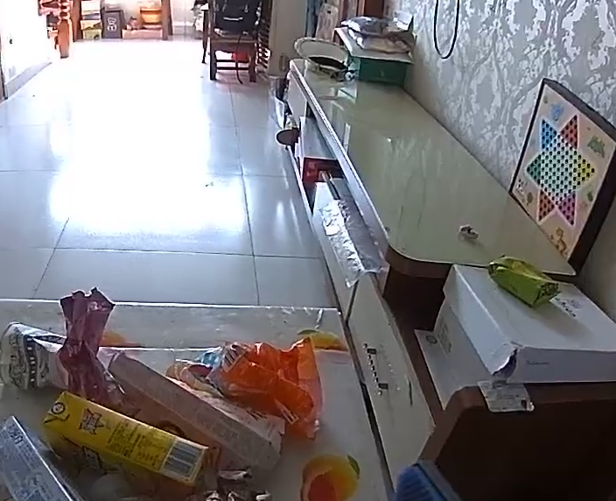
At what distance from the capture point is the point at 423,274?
91.0 centimetres

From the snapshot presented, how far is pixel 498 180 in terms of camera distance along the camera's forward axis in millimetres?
1340

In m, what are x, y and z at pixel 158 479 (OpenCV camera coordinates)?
(-0.106, 0.169, 0.362)

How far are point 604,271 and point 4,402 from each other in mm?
998

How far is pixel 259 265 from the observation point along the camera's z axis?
155.4cm

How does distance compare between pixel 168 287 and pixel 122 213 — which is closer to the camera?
pixel 168 287

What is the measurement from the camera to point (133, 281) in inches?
54.49

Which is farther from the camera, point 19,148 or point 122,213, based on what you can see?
point 19,148

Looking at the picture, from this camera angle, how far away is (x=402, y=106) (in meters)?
1.74

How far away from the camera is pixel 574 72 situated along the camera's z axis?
1.01m

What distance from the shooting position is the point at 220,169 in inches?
83.15

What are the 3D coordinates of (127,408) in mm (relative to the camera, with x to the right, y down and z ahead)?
(-157, 139, 440)

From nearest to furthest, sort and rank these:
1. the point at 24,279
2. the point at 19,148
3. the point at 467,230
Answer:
the point at 467,230 < the point at 24,279 < the point at 19,148

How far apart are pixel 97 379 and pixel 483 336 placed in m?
0.55

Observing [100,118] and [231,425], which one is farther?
[100,118]

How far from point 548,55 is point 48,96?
2.67 meters

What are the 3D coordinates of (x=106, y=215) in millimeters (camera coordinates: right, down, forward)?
(-653, -122, 1678)

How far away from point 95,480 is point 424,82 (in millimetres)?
1730

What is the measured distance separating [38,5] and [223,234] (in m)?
2.79

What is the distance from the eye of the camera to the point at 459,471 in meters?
0.73

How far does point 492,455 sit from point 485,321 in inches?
7.54

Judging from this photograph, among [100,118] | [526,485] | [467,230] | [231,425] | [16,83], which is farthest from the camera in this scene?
[16,83]

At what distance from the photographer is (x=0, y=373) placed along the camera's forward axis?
0.46 metres
